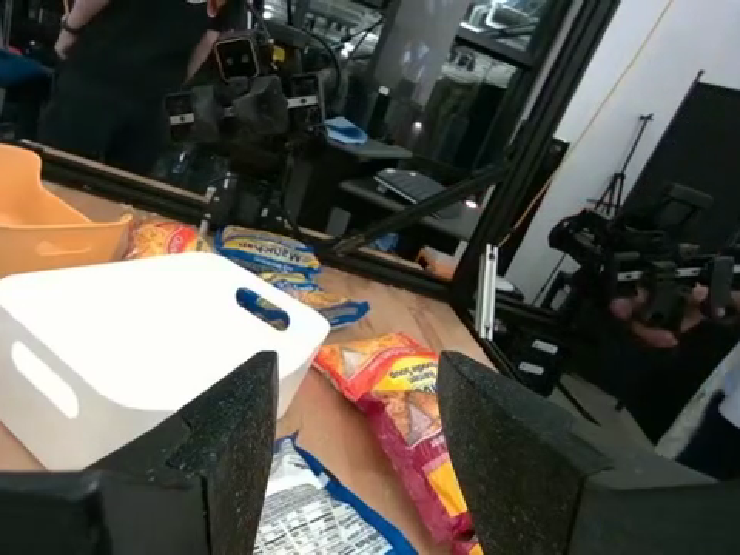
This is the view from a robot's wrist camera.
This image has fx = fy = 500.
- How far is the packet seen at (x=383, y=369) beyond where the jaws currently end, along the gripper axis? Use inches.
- 10.9 in
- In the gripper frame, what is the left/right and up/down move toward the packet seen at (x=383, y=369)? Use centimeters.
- 5.1 cm right; 15.8 cm down
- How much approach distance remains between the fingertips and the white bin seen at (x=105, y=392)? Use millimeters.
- 103 mm
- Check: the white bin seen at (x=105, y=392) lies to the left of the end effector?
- yes
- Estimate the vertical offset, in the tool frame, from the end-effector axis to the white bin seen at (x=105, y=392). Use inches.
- 2.8 in down
